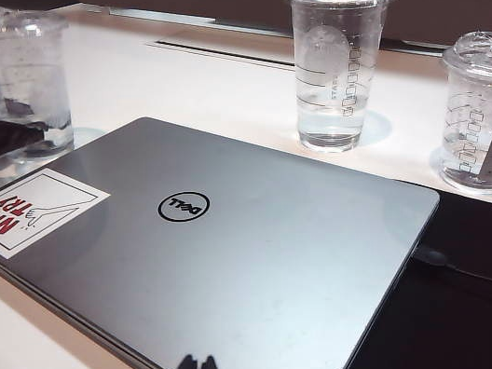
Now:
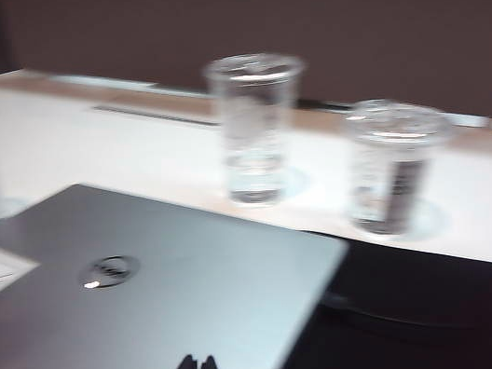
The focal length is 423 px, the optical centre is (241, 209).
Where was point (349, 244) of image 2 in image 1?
[441, 197]
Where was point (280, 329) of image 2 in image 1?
[367, 278]
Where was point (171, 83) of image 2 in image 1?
[236, 18]
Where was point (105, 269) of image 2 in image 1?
[178, 204]
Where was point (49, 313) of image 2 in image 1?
[125, 242]
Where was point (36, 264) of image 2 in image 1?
[108, 194]
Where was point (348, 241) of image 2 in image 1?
[440, 194]
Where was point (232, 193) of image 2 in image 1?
[304, 135]
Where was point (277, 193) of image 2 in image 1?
[356, 138]
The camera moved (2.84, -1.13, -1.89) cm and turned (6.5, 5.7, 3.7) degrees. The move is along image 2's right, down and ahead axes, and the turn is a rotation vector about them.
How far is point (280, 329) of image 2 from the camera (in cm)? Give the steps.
Match in image 1: (367, 278)
Lens distortion: small
Corrected for the turn = (367, 278) rotated by (-6.5, -5.7, -3.7) degrees = (330, 319)
Disparity in x = 330 - 280 = 50 px
Pixels from centre = 330 - 241 = 89 px
Depth = (focal length * move right - pixels from centre * move ahead) / disparity = (423 * 2.84 - 89 * (-1.89)) / 50 = (1201.32 - (-168.21)) / 50 = 1369.53 / 50 = 27.4 cm
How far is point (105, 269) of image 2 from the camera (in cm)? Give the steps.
Match in image 1: (178, 204)
Lens distortion: small
Corrected for the turn = (178, 204) rotated by (-6.5, -5.7, -3.7) degrees = (135, 258)
Disparity in x = 135 - 105 = 30 px
Pixels from centre = 135 - 241 = -106 px
Depth = (focal length * move right - pixels from centre * move ahead) / disparity = (423 * 2.84 - (-106) * (-1.89)) / 30 = (1201.32 - 200.34) / 30 = 1000.98 / 30 = 33.4 cm
